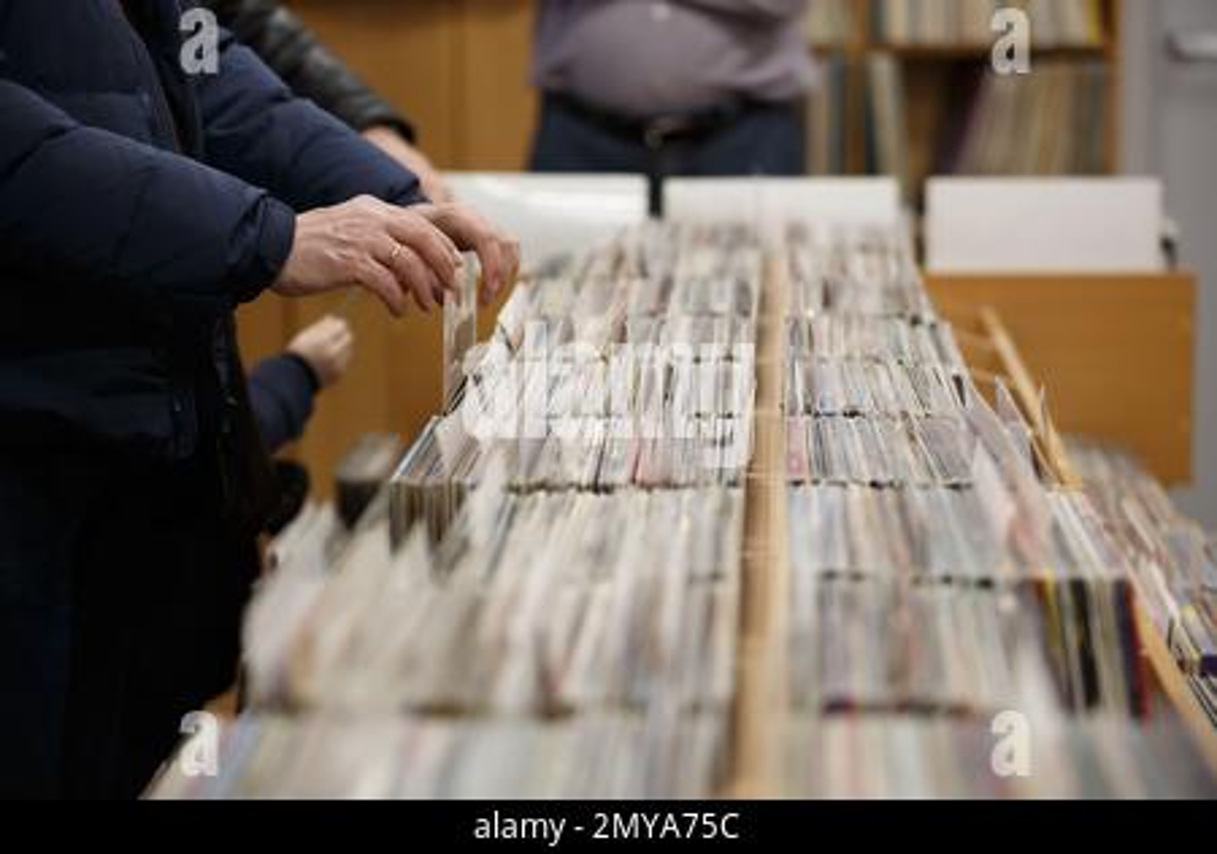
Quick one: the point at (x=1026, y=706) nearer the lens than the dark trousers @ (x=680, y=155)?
yes
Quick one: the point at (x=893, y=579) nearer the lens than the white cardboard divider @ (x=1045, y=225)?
yes
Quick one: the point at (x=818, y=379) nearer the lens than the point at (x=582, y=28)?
yes
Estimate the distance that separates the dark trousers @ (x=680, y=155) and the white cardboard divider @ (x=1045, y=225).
2.2ft
